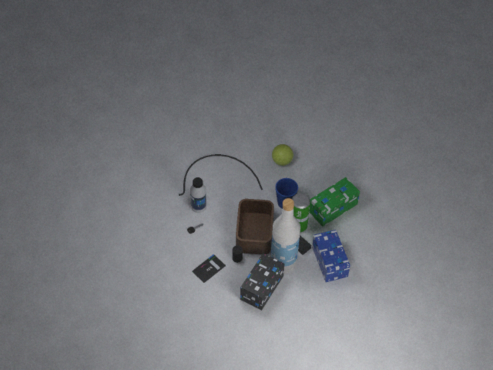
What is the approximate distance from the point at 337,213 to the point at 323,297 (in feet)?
0.91

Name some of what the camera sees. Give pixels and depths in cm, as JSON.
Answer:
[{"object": "bottle", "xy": [286, 237], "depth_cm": 285.6}]

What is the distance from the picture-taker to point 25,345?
2.87 meters

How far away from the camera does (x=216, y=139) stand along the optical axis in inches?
129.64

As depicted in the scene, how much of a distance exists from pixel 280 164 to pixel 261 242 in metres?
0.32

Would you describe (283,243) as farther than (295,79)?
No

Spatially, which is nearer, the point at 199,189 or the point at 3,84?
the point at 199,189

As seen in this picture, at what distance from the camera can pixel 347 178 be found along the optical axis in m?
3.12

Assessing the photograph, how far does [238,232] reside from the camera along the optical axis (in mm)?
3040

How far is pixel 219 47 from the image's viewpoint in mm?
3522

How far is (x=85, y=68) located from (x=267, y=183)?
754 mm

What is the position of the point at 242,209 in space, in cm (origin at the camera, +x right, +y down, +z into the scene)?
(-1.3, 7.2, 310.6)

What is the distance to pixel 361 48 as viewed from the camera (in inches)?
138.91

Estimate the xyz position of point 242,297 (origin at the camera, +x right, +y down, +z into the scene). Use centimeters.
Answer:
(-1.2, 31.7, 294.1)

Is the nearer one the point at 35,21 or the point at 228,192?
the point at 228,192

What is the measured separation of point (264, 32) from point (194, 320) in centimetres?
112.4

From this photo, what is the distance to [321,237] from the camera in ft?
9.85

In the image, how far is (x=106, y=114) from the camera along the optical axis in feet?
10.98
